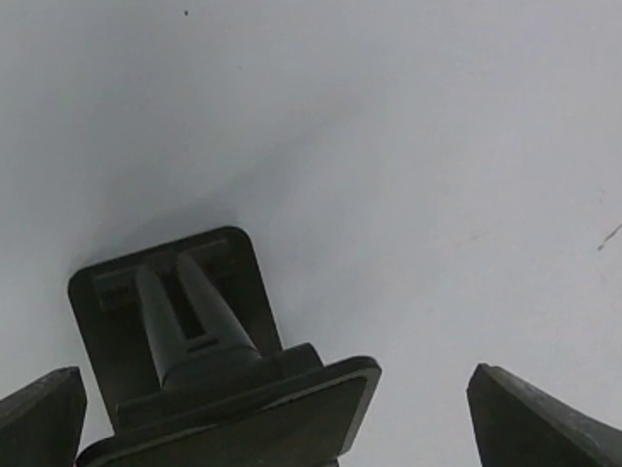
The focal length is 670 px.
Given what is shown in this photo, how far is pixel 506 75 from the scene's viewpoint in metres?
0.293

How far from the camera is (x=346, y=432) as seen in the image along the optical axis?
0.176m

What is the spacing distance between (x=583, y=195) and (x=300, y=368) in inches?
7.95

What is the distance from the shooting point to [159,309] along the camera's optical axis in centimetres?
19.9

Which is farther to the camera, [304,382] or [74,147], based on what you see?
[74,147]

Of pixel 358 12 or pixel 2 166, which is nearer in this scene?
pixel 2 166

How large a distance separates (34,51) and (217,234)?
0.092 metres

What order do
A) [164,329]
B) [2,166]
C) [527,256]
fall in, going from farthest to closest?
[527,256] > [2,166] > [164,329]

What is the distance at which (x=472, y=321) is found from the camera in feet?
0.947

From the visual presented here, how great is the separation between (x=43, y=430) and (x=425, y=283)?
189 mm

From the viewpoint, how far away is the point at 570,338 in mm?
303

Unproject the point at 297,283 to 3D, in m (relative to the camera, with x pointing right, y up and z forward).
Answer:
(-0.006, -0.020, 0.266)

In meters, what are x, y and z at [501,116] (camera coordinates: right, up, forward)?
(0.081, 0.049, 0.292)

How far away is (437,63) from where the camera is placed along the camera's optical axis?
0.284 metres

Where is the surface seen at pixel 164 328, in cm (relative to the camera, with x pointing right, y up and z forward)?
(-4.2, -2.7, 18.6)

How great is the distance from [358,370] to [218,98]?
0.480 feet

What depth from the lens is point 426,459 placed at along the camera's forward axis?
28.3 cm

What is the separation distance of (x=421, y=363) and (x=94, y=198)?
14.9 cm

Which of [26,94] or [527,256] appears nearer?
[26,94]

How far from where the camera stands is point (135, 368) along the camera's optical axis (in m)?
0.243

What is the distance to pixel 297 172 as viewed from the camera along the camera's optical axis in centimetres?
26.6

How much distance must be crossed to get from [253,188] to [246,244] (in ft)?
0.075

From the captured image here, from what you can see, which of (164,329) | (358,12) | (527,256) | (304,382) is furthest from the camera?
(527,256)
